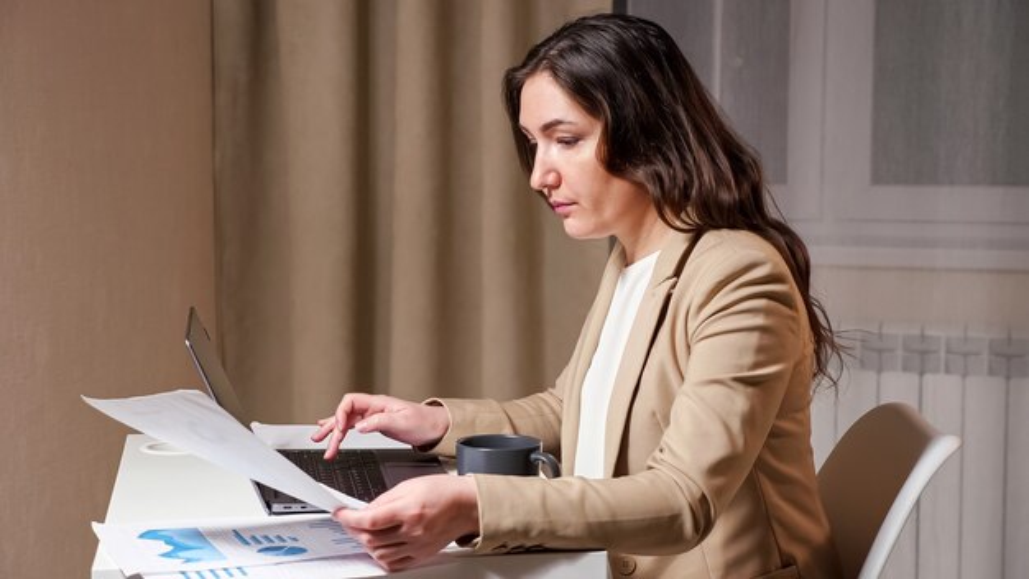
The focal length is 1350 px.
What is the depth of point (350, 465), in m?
1.670
